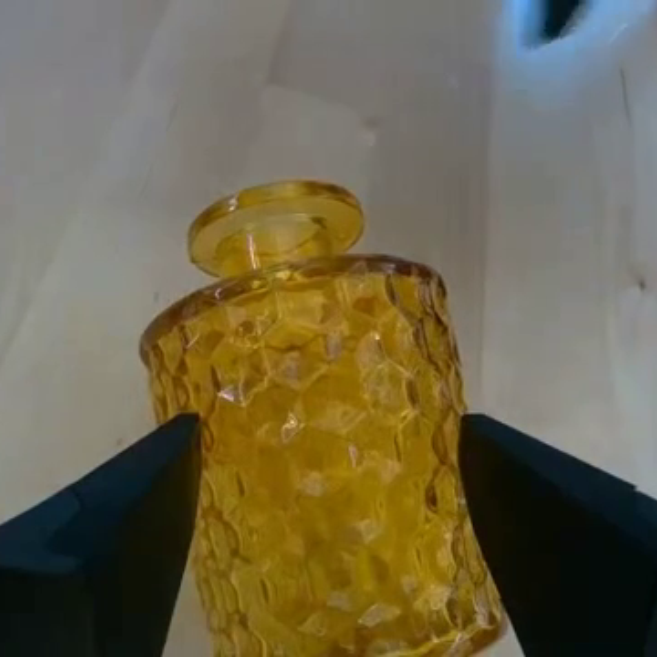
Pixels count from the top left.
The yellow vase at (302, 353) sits 0.017 m from the gripper's fingertips.
